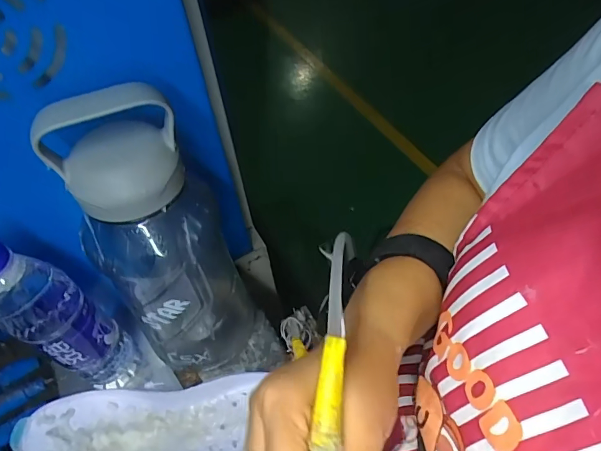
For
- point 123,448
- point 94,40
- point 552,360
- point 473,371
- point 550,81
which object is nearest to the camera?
point 552,360

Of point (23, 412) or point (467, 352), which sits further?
point (23, 412)

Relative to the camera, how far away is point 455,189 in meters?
0.33

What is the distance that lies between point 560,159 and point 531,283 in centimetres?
6.0

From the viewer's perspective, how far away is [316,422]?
7.48 inches

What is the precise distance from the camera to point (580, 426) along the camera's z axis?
166 millimetres

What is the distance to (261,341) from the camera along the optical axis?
1.606 feet

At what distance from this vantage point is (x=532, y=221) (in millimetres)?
213

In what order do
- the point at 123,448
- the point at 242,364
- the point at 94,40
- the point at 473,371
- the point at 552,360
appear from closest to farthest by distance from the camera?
the point at 552,360 → the point at 473,371 → the point at 94,40 → the point at 123,448 → the point at 242,364

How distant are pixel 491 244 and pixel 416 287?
0.06 metres

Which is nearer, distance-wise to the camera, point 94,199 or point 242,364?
point 94,199

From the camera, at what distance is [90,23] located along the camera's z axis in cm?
36.2

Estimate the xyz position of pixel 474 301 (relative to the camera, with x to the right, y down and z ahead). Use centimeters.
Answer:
(9.1, 4.0, 22.0)

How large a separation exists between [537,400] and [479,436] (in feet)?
0.11

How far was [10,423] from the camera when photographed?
0.50 meters

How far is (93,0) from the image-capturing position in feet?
1.13

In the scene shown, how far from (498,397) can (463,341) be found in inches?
1.25

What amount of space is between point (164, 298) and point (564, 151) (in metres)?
0.30

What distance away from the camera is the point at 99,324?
0.41 meters

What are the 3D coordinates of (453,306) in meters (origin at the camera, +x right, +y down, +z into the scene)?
(0.084, 0.045, 0.234)

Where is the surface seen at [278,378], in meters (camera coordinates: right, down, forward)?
(-0.011, 0.074, 0.202)

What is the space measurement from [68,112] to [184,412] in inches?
12.14

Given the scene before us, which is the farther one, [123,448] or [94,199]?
[123,448]
